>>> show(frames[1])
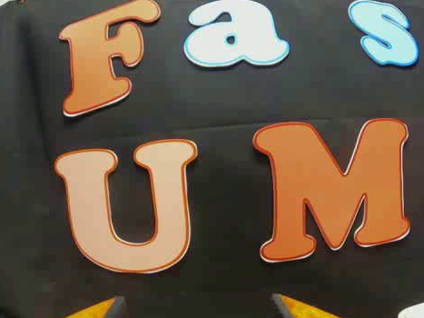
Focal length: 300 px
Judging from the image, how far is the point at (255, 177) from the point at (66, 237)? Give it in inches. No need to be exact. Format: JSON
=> {"result_in": 17}
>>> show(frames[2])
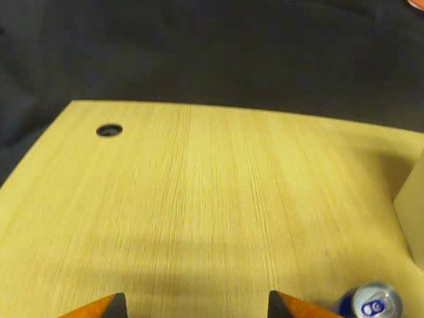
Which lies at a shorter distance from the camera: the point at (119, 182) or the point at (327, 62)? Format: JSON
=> {"result": "point at (119, 182)"}
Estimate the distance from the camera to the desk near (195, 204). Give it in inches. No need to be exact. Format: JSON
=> {"result_in": 12}
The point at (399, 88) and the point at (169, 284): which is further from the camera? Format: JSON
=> {"result": "point at (399, 88)"}
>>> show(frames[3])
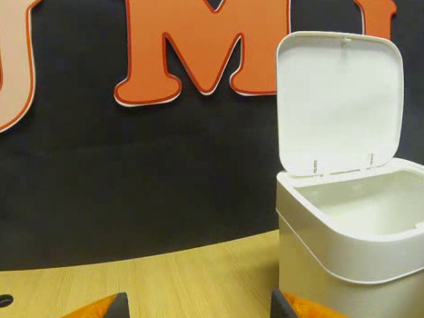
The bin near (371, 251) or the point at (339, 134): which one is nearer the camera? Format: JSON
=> {"result": "bin near (371, 251)"}
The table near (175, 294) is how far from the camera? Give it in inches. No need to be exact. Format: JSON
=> {"result_in": 19}
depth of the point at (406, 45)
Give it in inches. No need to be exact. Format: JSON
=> {"result_in": 25}
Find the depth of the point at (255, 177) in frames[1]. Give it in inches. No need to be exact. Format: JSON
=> {"result_in": 22}
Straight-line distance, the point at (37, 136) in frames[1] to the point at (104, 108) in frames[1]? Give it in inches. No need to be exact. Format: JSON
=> {"result_in": 7}
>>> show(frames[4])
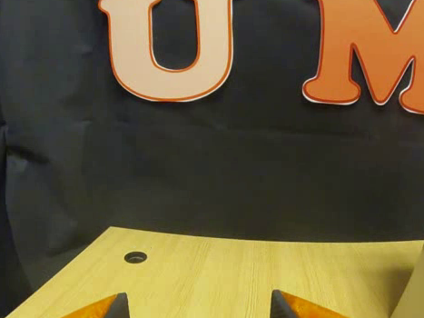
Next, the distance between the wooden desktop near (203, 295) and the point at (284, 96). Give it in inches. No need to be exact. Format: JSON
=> {"result_in": 18}
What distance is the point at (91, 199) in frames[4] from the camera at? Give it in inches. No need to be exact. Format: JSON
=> {"result_in": 27}
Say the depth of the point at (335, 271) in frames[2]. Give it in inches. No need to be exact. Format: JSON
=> {"result_in": 10}
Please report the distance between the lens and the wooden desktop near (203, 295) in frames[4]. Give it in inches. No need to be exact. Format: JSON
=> {"result_in": 19}
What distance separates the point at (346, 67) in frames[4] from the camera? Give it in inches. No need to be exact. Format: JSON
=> {"result_in": 20}
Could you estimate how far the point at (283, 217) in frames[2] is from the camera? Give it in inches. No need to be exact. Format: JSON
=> {"result_in": 12}
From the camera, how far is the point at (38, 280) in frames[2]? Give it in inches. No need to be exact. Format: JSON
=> {"result_in": 8}
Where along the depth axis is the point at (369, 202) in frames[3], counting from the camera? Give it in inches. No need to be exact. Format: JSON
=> {"result_in": 14}
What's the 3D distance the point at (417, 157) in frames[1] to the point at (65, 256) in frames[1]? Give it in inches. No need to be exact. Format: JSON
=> {"result_in": 33}
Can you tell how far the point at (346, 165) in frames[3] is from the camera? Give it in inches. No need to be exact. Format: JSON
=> {"result_in": 14}
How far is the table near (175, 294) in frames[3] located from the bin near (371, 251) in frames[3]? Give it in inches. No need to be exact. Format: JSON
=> {"result_in": 17}
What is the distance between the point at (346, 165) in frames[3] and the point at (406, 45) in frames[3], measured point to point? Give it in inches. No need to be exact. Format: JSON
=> {"result_in": 23}
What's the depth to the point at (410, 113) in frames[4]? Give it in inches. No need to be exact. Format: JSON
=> {"result_in": 20}
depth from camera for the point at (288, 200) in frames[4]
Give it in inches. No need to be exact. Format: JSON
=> {"result_in": 25}
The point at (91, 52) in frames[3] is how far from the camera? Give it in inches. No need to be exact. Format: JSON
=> {"result_in": 17}
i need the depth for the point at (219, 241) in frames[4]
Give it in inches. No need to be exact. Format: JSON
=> {"result_in": 27}
